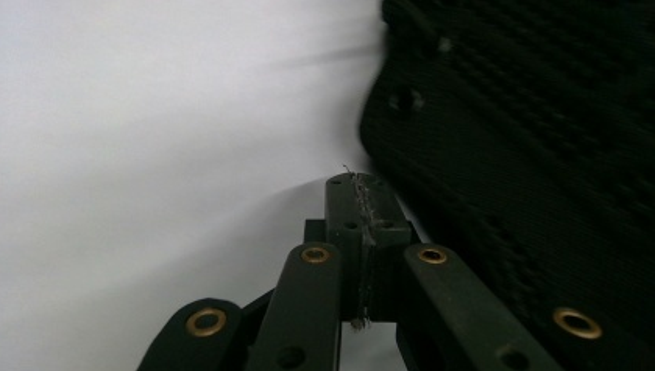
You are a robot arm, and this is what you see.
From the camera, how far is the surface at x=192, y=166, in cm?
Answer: ~14.2 cm
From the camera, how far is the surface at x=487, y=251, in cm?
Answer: ~11.0 cm
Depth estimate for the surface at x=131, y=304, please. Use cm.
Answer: ~12.3 cm
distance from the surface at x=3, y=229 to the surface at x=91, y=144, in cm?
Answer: ~4.2 cm
